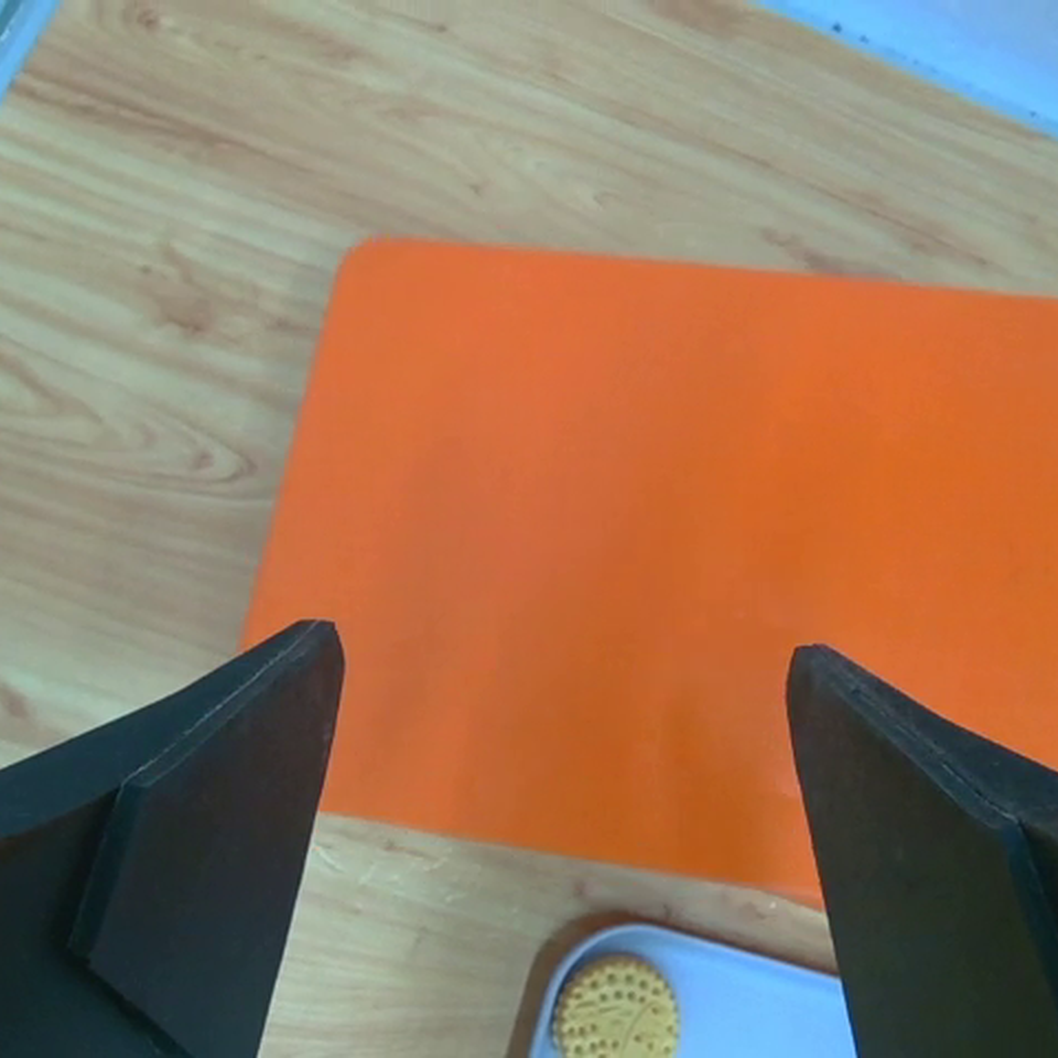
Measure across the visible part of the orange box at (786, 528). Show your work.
Real size ≈ 19.3 cm
Opposite edges: (755, 884), (809, 278)
Size in pixels = sqrt((809 - 755)^2 + (884 - 278)^2) = 608 px
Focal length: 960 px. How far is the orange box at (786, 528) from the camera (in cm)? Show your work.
Distance = focal length * real size / size in pixels = 960 * 19.3 / 608 = 30.5 cm
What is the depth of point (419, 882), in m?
0.36
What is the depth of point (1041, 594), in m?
0.29
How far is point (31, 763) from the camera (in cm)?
8.8
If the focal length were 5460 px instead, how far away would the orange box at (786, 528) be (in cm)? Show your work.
Distance = focal length * real size / size in pixels = 5460 * 19.3 / 608 = 173.3 cm
